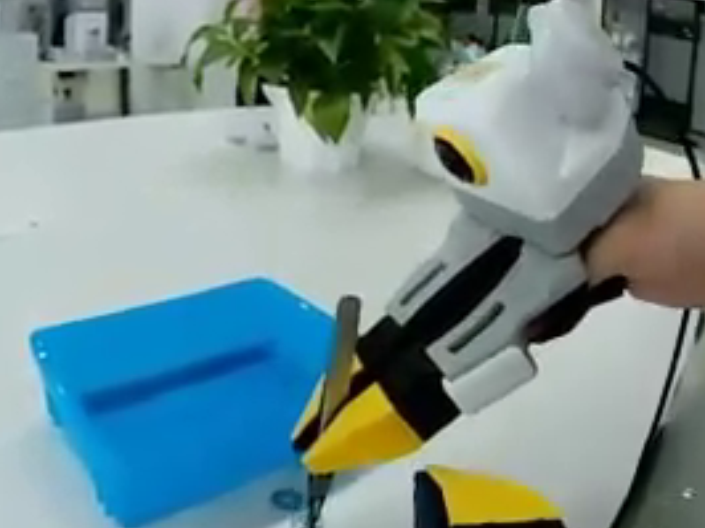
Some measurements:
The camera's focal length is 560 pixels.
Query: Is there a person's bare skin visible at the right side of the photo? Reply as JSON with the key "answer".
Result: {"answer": "yes"}
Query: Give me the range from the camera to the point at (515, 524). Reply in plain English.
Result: Estimated at 9.2 centimeters.
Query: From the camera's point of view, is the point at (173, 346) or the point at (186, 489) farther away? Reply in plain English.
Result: My answer is the point at (173, 346).
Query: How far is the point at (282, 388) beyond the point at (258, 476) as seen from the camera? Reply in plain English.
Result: Depth difference is 7.5 centimeters.
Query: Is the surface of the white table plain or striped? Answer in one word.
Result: Plain
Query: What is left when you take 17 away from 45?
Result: Taking 17 away from 45 leaves 28.
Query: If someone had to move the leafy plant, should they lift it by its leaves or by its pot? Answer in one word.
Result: Pot
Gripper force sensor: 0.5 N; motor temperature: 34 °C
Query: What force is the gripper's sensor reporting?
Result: The gripper's force sensor is reporting 0.5 N.
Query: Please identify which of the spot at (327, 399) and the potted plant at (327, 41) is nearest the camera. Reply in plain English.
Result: That would be the spot at (327, 399).
